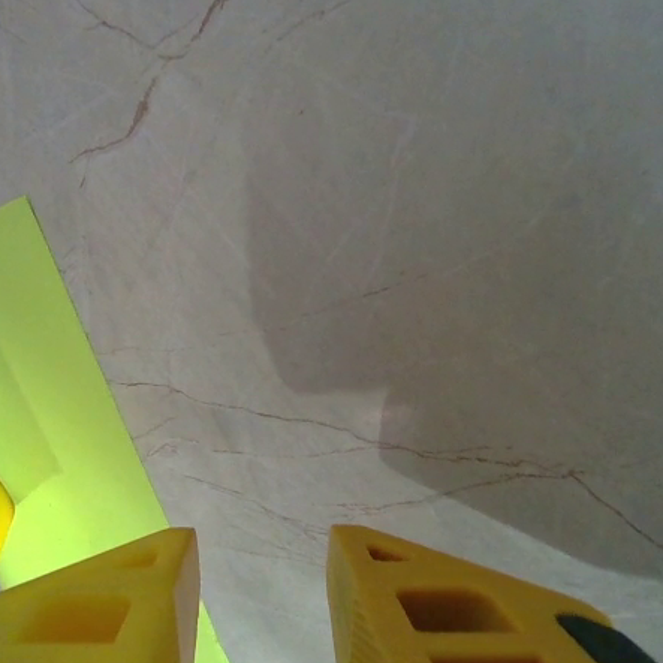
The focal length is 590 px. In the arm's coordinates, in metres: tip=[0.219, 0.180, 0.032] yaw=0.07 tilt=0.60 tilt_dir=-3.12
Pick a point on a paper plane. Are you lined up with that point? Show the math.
Paper plane: at (6, 365)
Where the gripper would land if it went straight down: (332, 479)
Offset right in the image ≈ -0.102 m
Offset up in the image ≈ -0.004 m
Image right, in the arm's axes = (cos(yaw), sin(yaw)) = (cos(0.07), sin(0.07)) = (0.998, 0.070)
Image up, in the arm's axes = (-sin(yaw), cos(yaw)) = (-0.070, 0.998)
Move = offset right * image right + offset up * image up = -0.102 * (0.998, 0.070) + (-0.004) * (-0.070, 0.998) = (-0.102, -0.011) m
Goal = tip + move = (0.219, 0.180) + (-0.102, -0.011) = (0.117, 0.169) m
Distance to move = sqrt((-0.102)^2 + (-0.011)^2) = 0.103 m
Lined up (within 0.02 m)? 0.103 >= 0.02, so no
